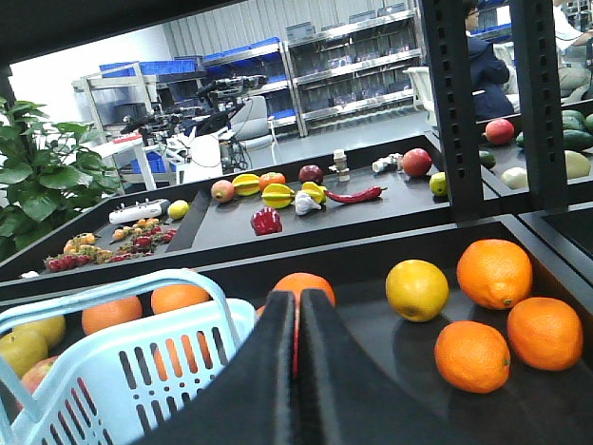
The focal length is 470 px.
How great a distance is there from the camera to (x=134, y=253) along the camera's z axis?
123.5cm

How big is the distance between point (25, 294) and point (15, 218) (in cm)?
148.8

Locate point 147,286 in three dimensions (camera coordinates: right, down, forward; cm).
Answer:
(-10.4, 4.5, 33.3)

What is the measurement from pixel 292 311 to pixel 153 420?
48.1 cm

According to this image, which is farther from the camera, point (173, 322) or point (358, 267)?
point (358, 267)

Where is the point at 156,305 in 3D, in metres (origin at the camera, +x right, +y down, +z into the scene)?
(-0.233, 0.138, 0.792)

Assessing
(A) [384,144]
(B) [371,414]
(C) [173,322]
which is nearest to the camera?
(B) [371,414]

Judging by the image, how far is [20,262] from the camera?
4.142 ft

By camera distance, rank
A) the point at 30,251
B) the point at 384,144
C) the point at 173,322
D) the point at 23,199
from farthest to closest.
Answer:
the point at 23,199
the point at 384,144
the point at 30,251
the point at 173,322

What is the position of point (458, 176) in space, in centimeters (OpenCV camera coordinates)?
(26.8, -7.6, 78.7)

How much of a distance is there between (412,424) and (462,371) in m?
0.474

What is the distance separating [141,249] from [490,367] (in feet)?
3.214

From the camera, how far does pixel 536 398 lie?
19.38 inches

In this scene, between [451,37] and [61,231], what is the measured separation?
1.230 m

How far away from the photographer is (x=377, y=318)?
71.0 centimetres

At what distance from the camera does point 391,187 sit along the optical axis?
1.304 m

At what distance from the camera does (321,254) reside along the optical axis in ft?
2.695

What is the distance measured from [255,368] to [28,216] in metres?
2.572

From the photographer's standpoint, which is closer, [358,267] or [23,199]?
[358,267]

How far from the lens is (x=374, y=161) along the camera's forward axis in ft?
5.150

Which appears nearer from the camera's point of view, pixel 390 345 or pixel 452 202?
pixel 390 345

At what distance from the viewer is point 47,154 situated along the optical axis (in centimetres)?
242.2

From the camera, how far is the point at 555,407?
0.476 metres
